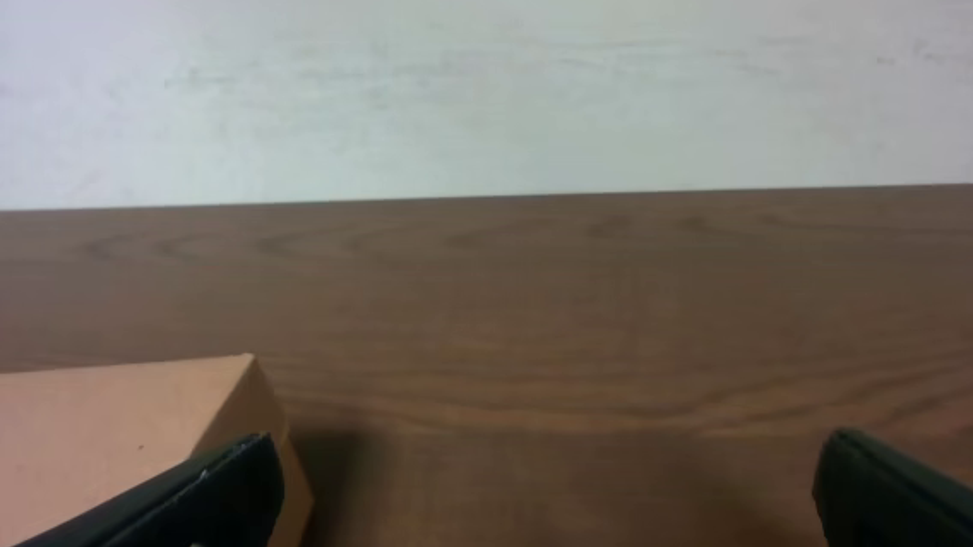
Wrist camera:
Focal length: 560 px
Q1. How far must the fingertips go to be at the box near column 105, row 426?
A. 109 mm
B. 194 mm
C. 61 mm
D. 347 mm
A1. B

